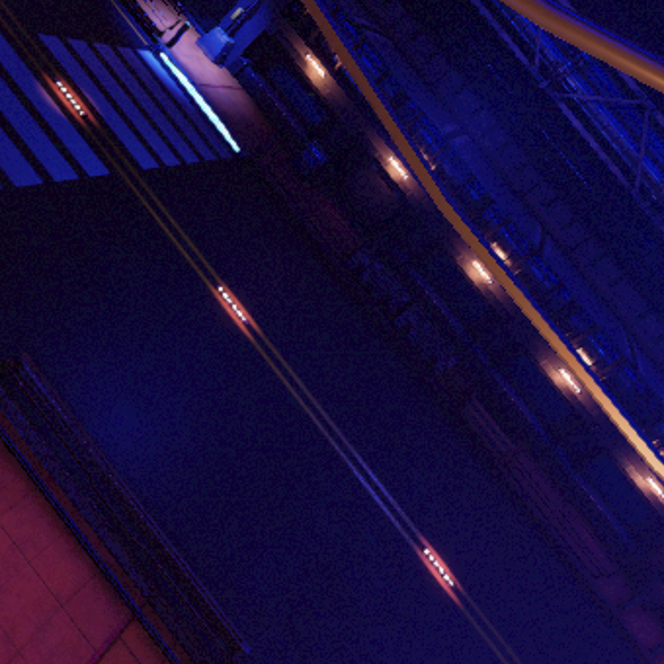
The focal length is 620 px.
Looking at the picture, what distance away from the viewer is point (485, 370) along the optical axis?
24628 millimetres

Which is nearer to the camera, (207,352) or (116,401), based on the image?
(116,401)

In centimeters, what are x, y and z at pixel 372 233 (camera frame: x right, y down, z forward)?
(158, -400, 2448)

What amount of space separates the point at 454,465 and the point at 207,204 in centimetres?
1069

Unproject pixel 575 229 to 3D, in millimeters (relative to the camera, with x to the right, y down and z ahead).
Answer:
(8592, -3703, 21797)

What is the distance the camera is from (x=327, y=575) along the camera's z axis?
41.9 feet

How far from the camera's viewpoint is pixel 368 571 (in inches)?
542

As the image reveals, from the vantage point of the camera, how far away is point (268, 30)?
22726 millimetres

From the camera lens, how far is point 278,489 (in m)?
13.0

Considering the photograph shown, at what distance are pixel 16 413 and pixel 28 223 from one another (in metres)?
4.57

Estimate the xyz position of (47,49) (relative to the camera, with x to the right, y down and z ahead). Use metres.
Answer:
(-7.36, -7.33, 15.35)

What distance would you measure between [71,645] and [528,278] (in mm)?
19049

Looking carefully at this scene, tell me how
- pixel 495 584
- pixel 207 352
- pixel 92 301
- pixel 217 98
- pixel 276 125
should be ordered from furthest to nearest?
pixel 276 125
pixel 217 98
pixel 495 584
pixel 207 352
pixel 92 301

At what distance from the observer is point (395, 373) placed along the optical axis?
66.0 feet

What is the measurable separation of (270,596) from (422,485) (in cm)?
705

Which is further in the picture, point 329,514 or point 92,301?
point 329,514

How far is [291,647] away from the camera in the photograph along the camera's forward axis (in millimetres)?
11184

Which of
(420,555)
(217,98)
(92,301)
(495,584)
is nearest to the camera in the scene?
(92,301)

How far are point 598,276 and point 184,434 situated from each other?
16.3m

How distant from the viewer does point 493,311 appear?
24297 millimetres

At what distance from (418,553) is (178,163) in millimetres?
11930

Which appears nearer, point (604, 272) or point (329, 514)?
point (329, 514)

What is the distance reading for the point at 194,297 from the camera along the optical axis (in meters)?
14.4
